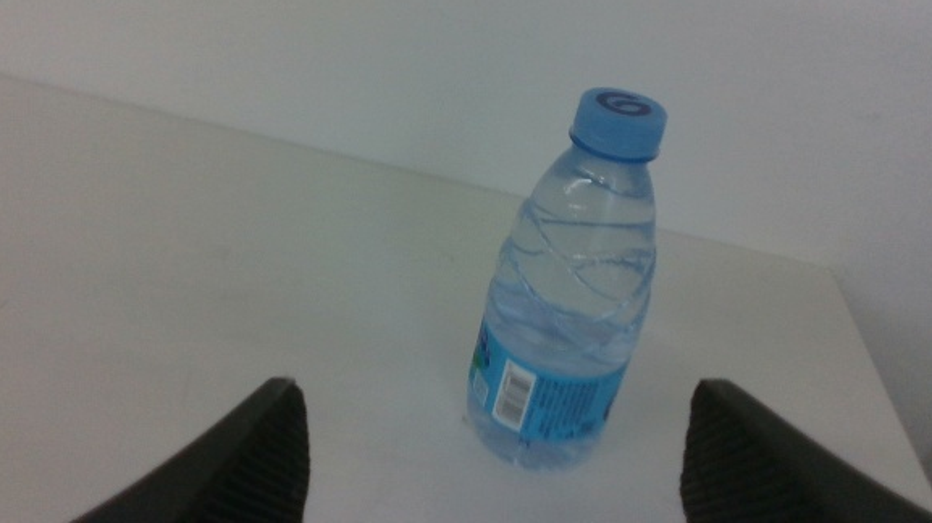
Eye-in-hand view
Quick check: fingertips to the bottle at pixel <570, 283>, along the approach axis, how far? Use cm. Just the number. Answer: 14.3
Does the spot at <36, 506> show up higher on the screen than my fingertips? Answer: no
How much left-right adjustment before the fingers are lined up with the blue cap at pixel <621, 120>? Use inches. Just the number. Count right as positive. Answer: +1.8
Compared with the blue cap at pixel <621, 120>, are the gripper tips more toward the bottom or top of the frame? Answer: bottom
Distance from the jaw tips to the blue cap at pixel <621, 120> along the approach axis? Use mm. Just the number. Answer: 137
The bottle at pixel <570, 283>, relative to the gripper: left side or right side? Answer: right
